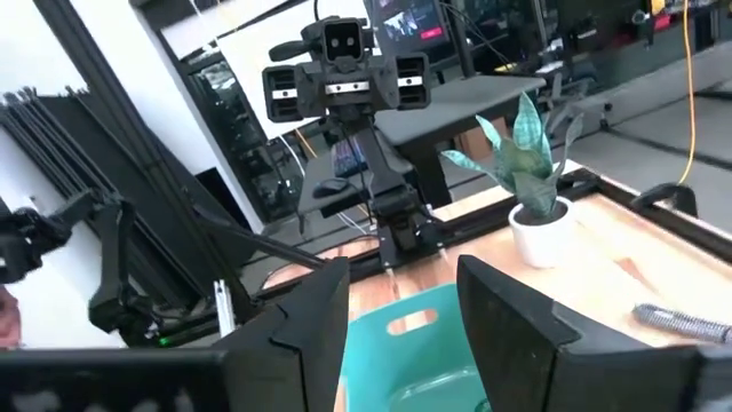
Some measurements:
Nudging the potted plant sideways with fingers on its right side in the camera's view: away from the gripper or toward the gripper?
Toward the gripper
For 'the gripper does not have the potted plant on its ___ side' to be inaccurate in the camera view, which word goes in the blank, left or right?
Right
